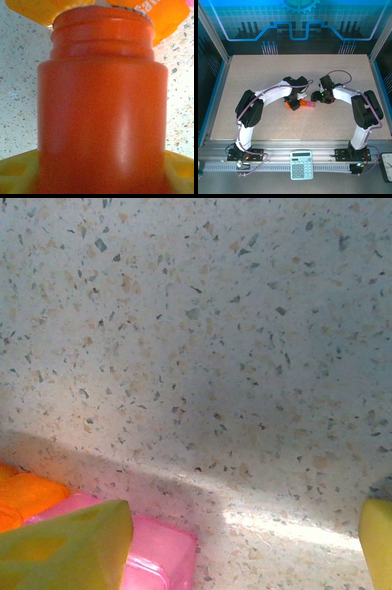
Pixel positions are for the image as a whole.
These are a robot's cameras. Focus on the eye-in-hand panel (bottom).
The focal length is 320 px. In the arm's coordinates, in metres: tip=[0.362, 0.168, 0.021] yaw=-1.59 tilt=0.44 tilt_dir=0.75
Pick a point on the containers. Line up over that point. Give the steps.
Containers: pixel (161, 553)
Going straight down, the gripper lands at: (255, 499)
Error right in the image: about -0.028 m
Error up in the image: about -0.016 m
Image right, in the arm's axes = (cos(yaw), sin(yaw)) = (cos(-1.59), sin(-1.59)) = (-0.019, -1.000)
Image up, in the arm's axes = (-sin(yaw), cos(yaw)) = (1.000, -0.019)
Move = error right * image right + error up * image up = -0.028 * (-0.019, -1.000) + (-0.016) * (1.000, -0.019) = (-0.015, 0.028) m
Goal = tip + move = (0.362, 0.168) + (-0.015, 0.028) = (0.347, 0.196) m
Distance to move = sqrt((-0.015)^2 + 0.028^2) = 0.032 m
Lined up to begin with (within 0.02 m)? 0.032 >= 0.02, so no
